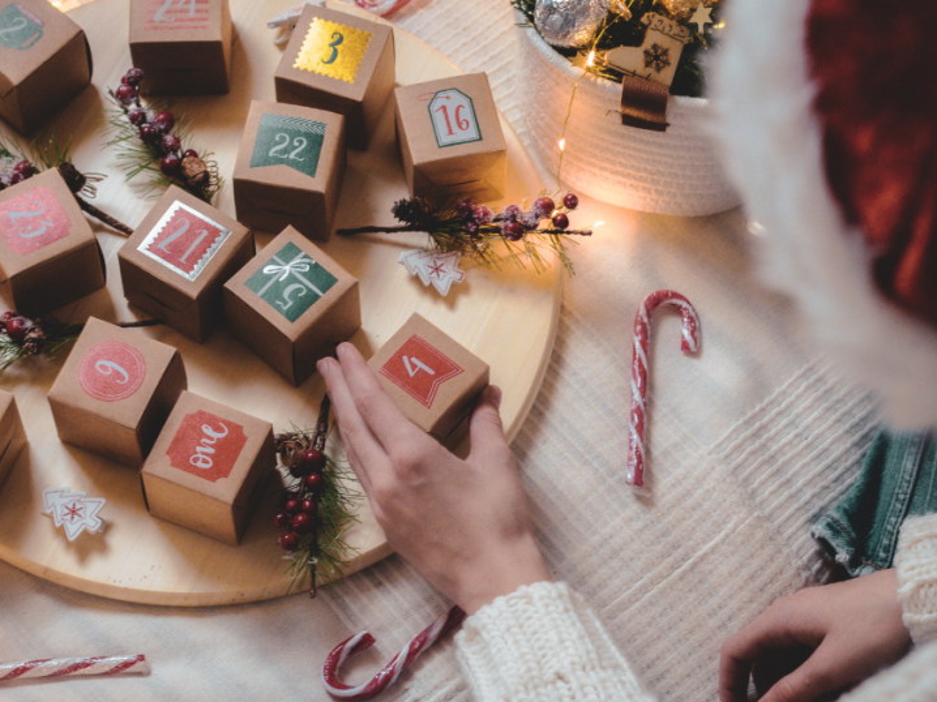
Q: which one closer to camera, the striped candy cane near 5,667 or the white woven basket? Use a full sentence.
A: Comparing how far the striped candy cane near 5,667 and the white woven basket are from the camera, the nearer is the striped candy cane.
